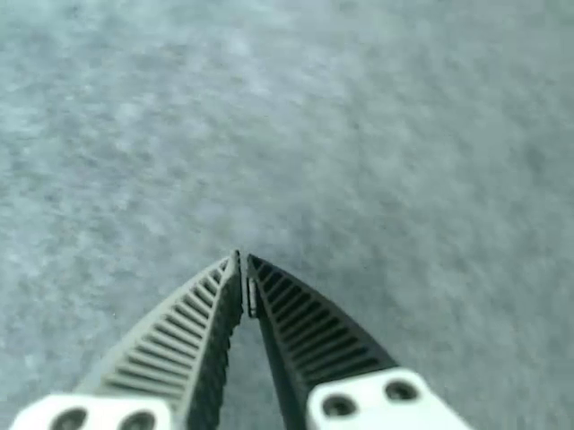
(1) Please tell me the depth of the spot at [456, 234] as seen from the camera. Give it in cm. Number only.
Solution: 17.6
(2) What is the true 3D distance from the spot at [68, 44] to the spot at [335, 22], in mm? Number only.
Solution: 103
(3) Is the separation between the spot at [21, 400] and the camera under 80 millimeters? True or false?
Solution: False.
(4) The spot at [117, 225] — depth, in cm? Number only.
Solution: 14.0
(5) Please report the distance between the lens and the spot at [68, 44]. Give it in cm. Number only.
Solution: 14.2
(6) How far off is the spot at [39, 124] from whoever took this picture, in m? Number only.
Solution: 0.137
